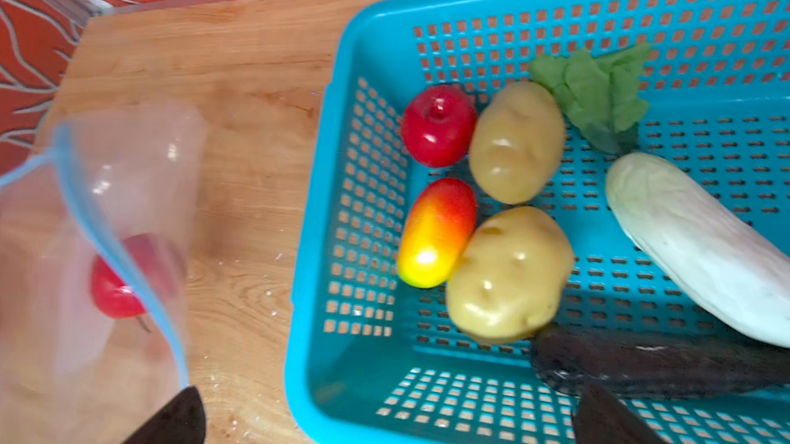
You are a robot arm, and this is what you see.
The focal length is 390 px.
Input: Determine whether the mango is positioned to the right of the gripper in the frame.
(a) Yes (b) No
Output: a
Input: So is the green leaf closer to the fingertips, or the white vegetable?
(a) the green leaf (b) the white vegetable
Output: b
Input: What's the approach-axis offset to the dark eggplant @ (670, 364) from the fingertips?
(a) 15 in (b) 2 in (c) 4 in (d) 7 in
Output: c
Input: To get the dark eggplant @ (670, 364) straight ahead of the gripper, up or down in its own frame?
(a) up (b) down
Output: b
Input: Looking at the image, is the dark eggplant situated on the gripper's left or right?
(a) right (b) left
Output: a
